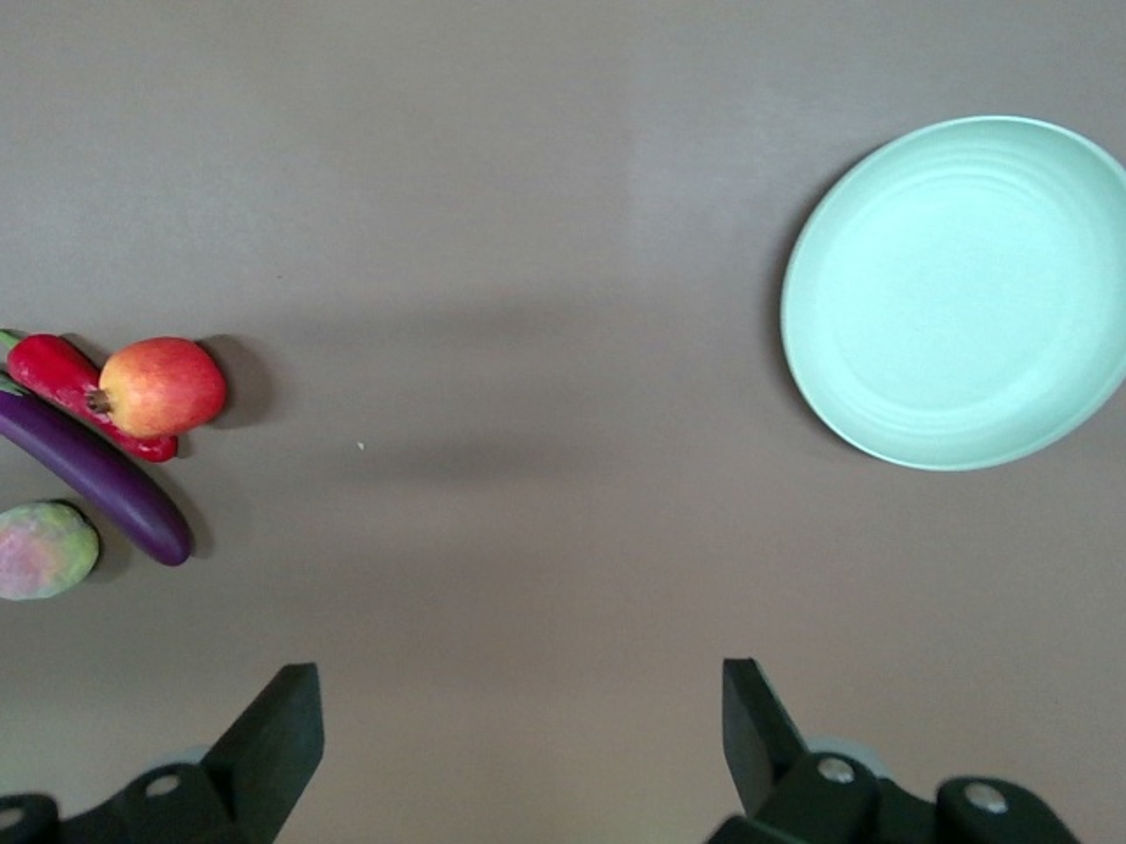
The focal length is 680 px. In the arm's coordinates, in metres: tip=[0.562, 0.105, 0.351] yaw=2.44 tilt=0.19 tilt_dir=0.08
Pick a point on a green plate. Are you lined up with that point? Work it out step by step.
Green plate: pixel (959, 291)
Where the gripper would land: (612, 388)
Gap right in the picture ≈ 0.232 m
Gap up in the picture ≈ 0.070 m
Picture right, in the arm's axes = (cos(yaw), sin(yaw)) = (cos(2.44), sin(2.44)) = (-0.764, 0.645)
Picture up, in the arm's axes = (-sin(yaw), cos(yaw)) = (-0.645, -0.764)
Move = gap right × picture right + gap up × picture up = 0.232 × (-0.764, 0.645) + 0.070 × (-0.645, -0.764) = (-0.222, 0.096) m
Target = tip + move = (0.562, 0.105) + (-0.222, 0.096) = (0.340, 0.201) m
Distance to move = √((-0.222)² + 0.096²) = 0.242 m
Lined up (within 0.02 m)? 0.242 ≥ 0.02, so no
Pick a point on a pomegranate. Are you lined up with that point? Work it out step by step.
Pomegranate: pixel (160, 387)
Where the gripper would land: (612, 388)
Gap right in the picture ≈ -0.306 m
Gap up in the picture ≈ 0.011 m
Picture right, in the arm's axes = (cos(yaw), sin(yaw)) = (cos(2.44), sin(2.44)) = (-0.764, 0.645)
Picture up, in the arm's axes = (-sin(yaw), cos(yaw)) = (-0.645, -0.764)
Move = gap right × picture right + gap up × picture up = -0.306 × (-0.764, 0.645) + 0.011 × (-0.645, -0.764) = (0.227, -0.206) m
Target = tip + move = (0.562, 0.105) + (0.227, -0.206) = (0.789, -0.101) m
Distance to move = √(0.227² + (-0.206)²) = 0.307 m
Lined up (within 0.02 m)? 0.307 ≥ 0.02, so no
